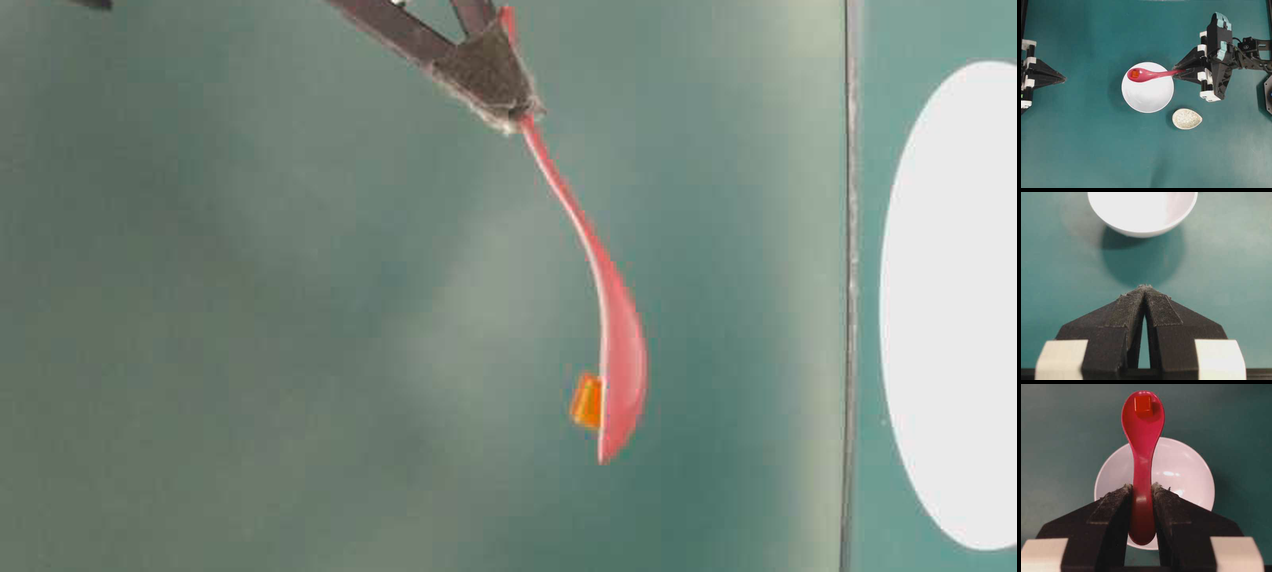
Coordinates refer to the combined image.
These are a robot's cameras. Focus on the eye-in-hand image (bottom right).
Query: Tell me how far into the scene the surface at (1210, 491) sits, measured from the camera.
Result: Approx. 32.4 cm.
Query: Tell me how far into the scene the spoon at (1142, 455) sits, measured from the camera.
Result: Approx. 16.8 cm.
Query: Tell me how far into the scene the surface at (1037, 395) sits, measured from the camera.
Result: Approx. 50.2 cm.
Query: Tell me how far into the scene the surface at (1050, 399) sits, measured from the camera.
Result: Approx. 49.5 cm.
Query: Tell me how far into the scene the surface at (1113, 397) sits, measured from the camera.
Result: Approx. 48.2 cm.
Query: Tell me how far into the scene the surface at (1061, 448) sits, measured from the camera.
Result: Approx. 44.6 cm.
